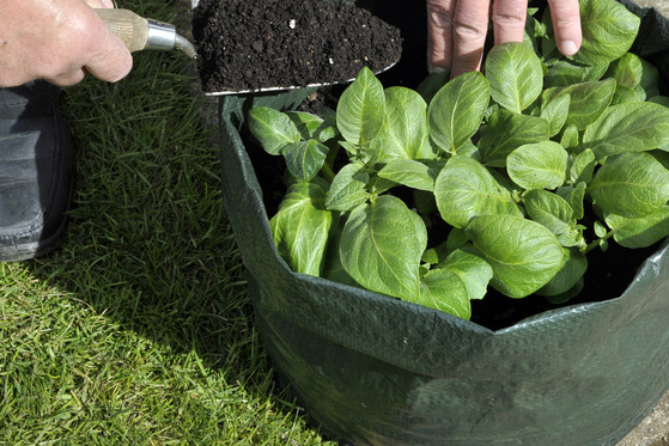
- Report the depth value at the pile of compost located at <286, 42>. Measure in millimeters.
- 950 millimeters.
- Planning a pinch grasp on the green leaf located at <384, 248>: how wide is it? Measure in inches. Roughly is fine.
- 2 inches.
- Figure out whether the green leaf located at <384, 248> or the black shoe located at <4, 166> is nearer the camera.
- The green leaf.
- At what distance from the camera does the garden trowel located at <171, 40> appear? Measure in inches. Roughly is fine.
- 38 inches.
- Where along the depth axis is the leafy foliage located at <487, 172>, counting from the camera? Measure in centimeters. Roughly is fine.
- 86 centimeters.
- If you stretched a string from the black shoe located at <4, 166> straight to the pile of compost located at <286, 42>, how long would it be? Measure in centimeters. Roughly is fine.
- 37 centimeters.
